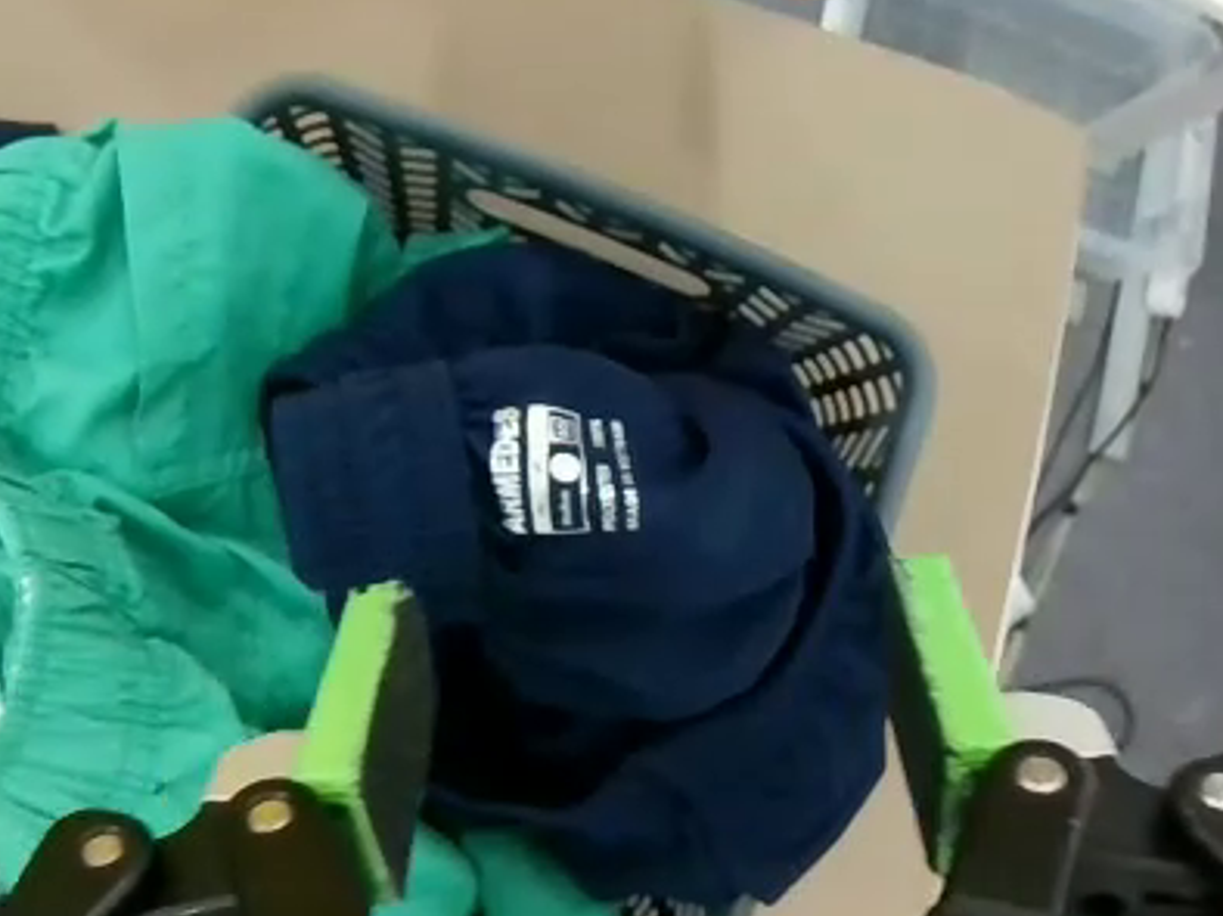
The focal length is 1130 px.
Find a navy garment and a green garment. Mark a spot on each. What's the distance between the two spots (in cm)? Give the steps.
Navy garment: at (594, 467), depth ~ 20.4 cm
Green garment: at (82, 619), depth ~ 21.2 cm
Gap across the image ~ 11.9 cm
Depth gap = 21.2 - 20.4 = 0.8 cm
Distance = sqrt(gap across the image**2 + depth gap**2) = sqrt(11.9**2 + 0.8**2) = 11.9 cm
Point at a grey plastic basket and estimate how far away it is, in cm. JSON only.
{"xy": [436, 178], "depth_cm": 34.4}
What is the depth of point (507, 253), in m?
0.336
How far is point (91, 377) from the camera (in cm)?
26.7
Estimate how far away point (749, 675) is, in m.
0.240
